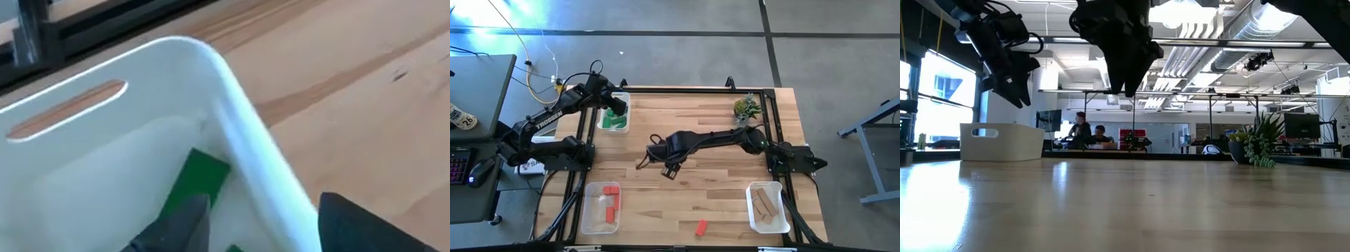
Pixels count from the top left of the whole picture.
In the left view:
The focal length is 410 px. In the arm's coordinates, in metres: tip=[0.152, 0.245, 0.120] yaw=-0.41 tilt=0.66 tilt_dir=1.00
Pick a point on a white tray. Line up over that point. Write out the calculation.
White tray: pixel (262, 151)
Going straight down, the gripper lands at: (224, 243)
Error right in the image ≈ 0.010 m
Error up in the image ≈ 0.035 m
Image right, in the arm's axes = (cos(yaw), sin(yaw)) = (cos(-0.41), sin(-0.41)) = (0.917, -0.399)
Image up, in the arm's axes = (-sin(yaw), cos(yaw)) = (0.399, 0.917)
Move = error right × image right + error up × image up = 0.010 × (0.917, -0.399) + 0.035 × (0.399, 0.917) = (0.023, 0.028) m
New position = tip + move = (0.152, 0.245) + (0.023, 0.028) = (0.175, 0.273) m
Distance to move = √(0.023² + 0.028²) = 0.036 m
Lined up before the move (within 0.02 m)? 0.036 ≥ 0.02, so no
